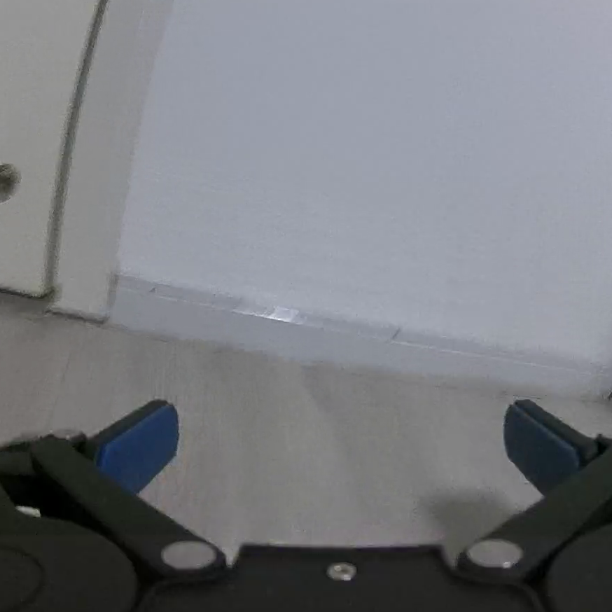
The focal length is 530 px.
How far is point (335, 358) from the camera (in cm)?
62.8
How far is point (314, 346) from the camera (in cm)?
61.9
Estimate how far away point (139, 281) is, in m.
0.562
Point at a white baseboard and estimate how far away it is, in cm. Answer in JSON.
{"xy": [145, 307], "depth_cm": 56.4}
